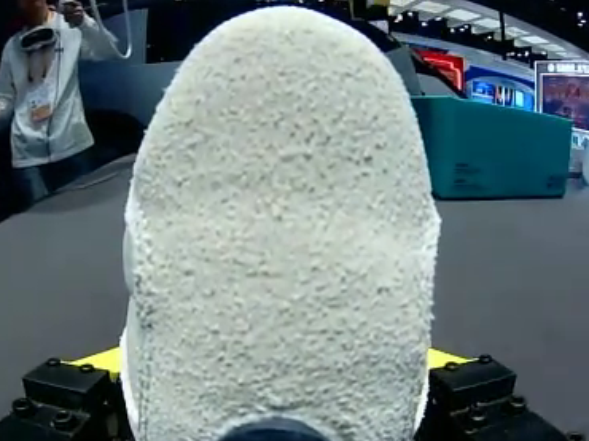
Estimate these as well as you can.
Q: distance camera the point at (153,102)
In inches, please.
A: 91.0 in
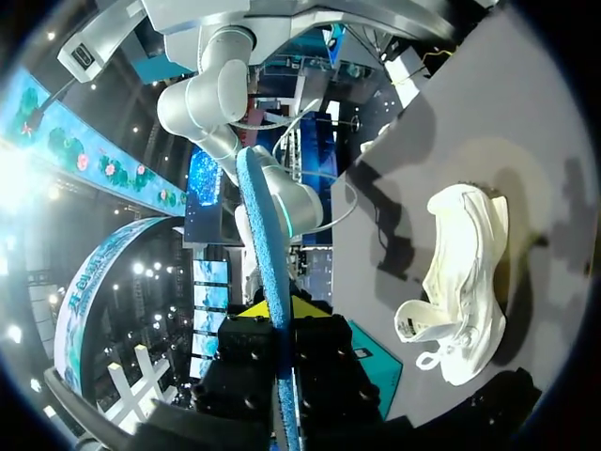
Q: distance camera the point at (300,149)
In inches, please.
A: 92.4 in
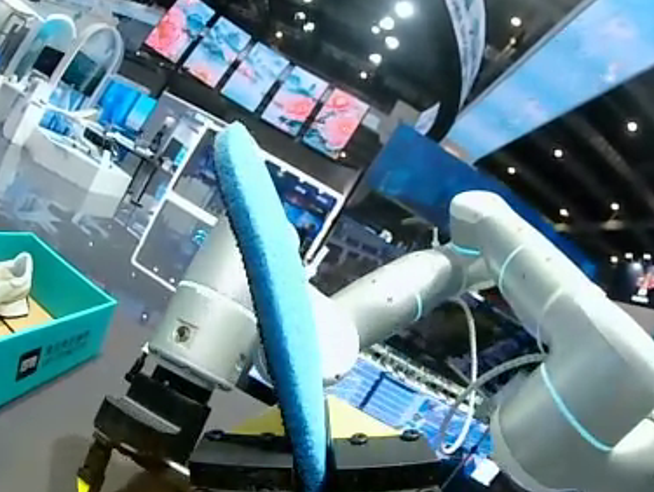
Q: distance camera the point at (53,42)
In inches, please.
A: 151.7 in
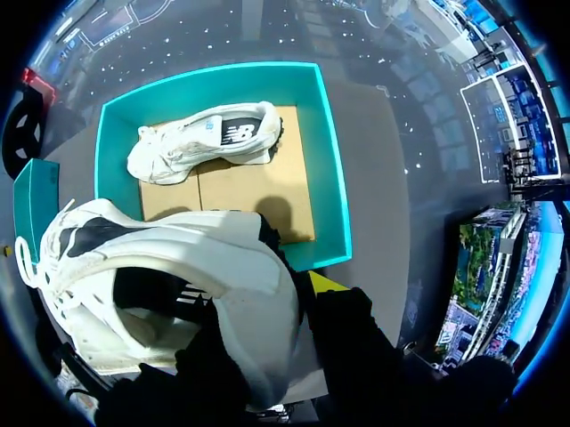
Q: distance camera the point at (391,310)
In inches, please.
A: 16.9 in
